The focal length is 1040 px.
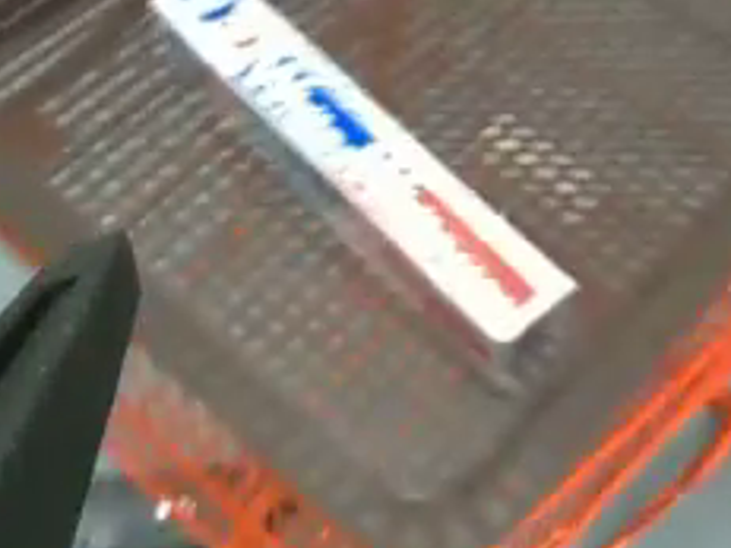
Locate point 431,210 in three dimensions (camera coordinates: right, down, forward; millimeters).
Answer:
(26, -23, 381)

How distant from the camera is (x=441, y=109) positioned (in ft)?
1.52

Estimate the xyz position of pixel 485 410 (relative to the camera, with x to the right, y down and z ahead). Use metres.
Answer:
(0.046, 0.051, 0.381)

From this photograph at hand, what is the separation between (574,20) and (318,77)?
0.475 feet

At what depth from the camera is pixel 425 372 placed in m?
0.39

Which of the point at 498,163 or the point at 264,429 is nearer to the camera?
the point at 264,429

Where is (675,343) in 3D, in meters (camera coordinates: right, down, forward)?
(0.098, 0.022, 0.318)

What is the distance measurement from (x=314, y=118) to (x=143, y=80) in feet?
0.32

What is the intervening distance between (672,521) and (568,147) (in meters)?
0.70

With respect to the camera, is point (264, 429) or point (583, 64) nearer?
point (264, 429)

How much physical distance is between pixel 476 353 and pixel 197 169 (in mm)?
141

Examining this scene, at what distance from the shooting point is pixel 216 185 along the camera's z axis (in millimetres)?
433

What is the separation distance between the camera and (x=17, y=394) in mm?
99

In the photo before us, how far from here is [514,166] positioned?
17.55 inches

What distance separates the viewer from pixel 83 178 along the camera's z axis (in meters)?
0.44

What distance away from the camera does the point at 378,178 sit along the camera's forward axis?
390 millimetres

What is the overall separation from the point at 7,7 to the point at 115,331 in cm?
37.7

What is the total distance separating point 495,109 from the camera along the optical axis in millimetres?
462

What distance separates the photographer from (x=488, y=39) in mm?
481
